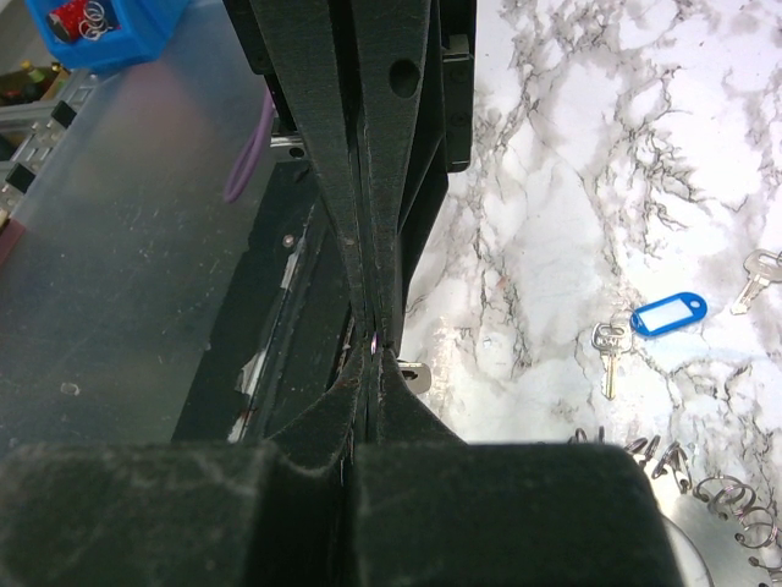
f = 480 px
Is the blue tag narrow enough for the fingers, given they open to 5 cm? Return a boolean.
true
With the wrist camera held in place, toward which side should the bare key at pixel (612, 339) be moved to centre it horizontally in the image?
left
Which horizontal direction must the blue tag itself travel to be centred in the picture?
left
